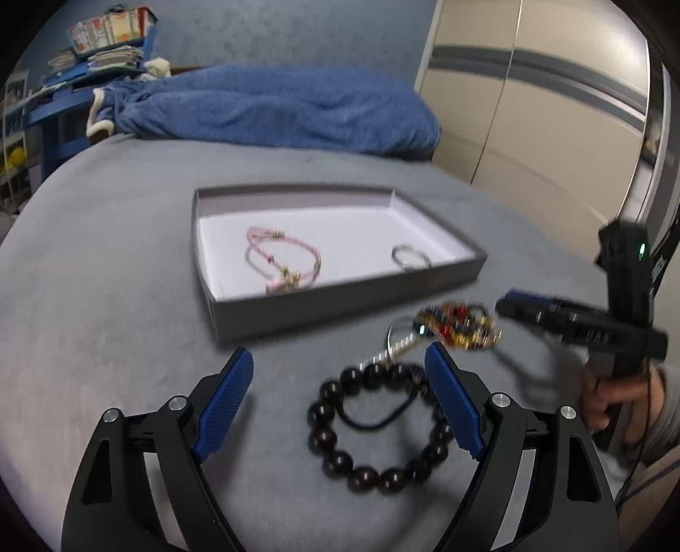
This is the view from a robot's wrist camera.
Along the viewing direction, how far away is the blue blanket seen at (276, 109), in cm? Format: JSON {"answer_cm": 74.6}
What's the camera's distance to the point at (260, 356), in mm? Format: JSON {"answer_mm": 152}
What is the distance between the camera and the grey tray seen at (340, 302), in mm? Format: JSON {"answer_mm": 176}
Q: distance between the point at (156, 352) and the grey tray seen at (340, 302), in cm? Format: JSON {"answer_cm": 12.8}
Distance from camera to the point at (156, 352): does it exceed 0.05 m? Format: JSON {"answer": true}
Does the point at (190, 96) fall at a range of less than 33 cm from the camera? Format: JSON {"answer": false}
